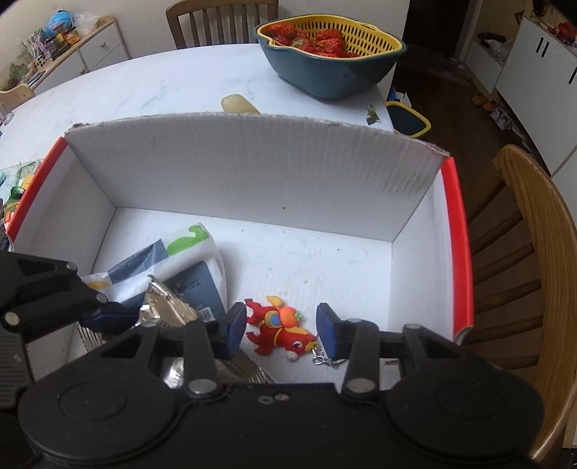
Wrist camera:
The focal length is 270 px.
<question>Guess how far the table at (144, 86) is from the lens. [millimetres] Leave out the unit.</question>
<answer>358</answer>
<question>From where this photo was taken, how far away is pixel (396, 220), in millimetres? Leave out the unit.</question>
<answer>187</answer>
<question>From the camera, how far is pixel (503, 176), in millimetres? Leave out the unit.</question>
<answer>302</answer>
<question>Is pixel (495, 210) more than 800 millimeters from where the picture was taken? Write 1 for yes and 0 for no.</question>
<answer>1</answer>
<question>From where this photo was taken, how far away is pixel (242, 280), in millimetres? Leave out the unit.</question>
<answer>208</answer>
